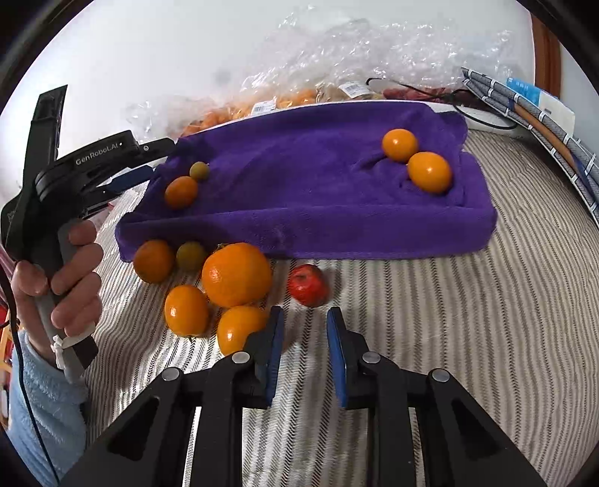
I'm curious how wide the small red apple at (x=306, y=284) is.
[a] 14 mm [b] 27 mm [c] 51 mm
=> [b] 27 mm
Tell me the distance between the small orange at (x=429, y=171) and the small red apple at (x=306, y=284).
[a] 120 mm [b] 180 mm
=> [a] 120 mm
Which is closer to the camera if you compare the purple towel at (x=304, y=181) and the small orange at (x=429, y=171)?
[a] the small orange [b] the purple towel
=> [a] the small orange
